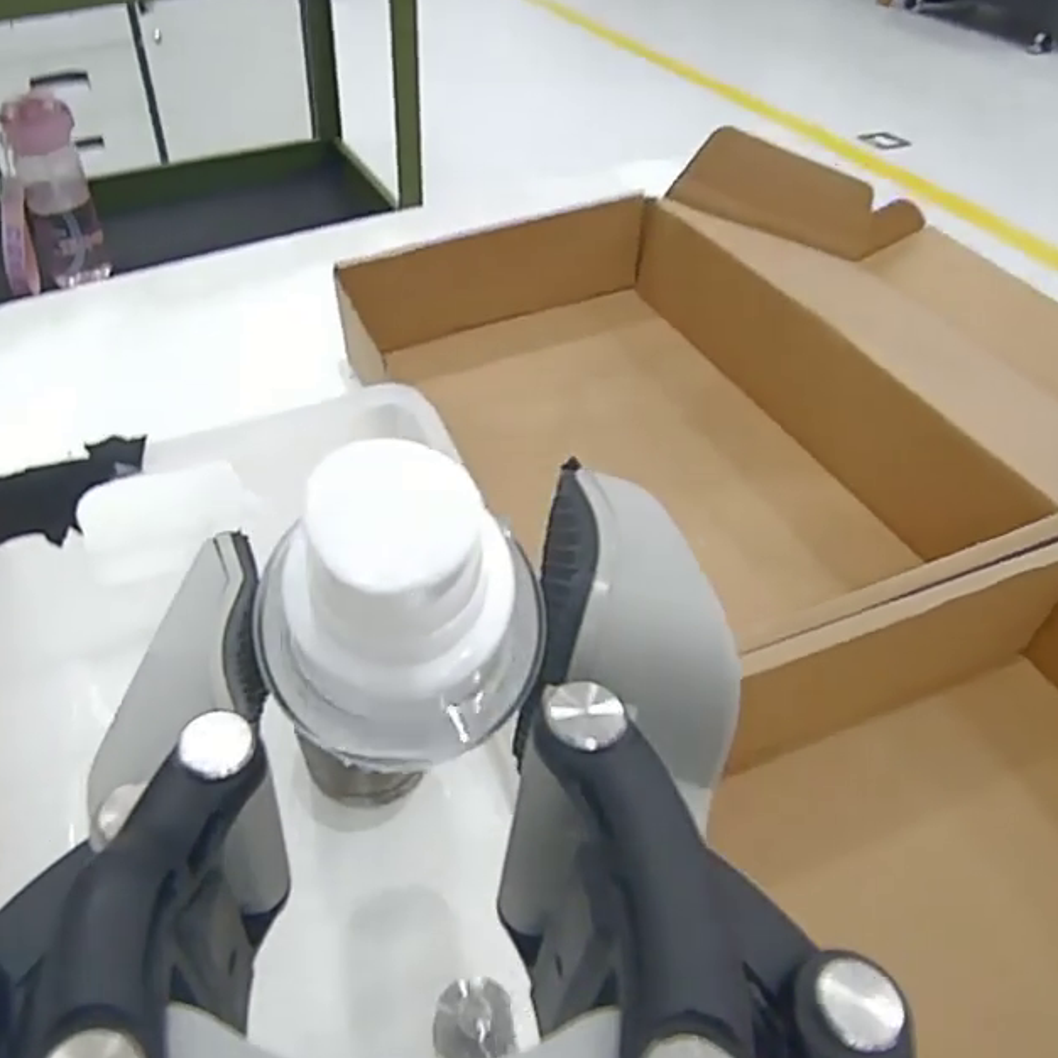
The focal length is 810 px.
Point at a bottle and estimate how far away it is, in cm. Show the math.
Pixel: (46, 208)
Endpoints: (2, 201), (87, 180)
Apparent size = √((87 − 2)² + (201 − 180)²) = 88 px
Real size ≈ 10.1 cm
Distance from the camera = focal length × real size ÷ apparent size = 810 × 10.1 ÷ 88 = 93.0 cm
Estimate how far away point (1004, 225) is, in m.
1.907
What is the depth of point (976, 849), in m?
0.284
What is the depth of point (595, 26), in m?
3.126
